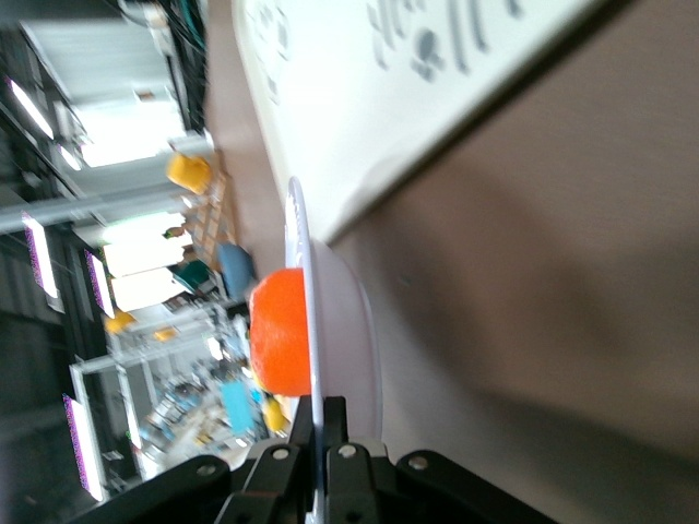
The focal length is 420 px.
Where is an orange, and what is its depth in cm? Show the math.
Location: (280, 359)
Endpoints: (274, 271), (282, 395)
Size in the image = sqrt((282 - 274)**2 + (395 - 271)**2) = 124 px
Physical size ~ 6.4 cm
Depth = focal length * physical size / size in the image = 420 * 6.4 / 124 = 21.7 cm
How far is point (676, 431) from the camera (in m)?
0.116
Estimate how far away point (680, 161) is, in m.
0.099
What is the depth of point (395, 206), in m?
0.238
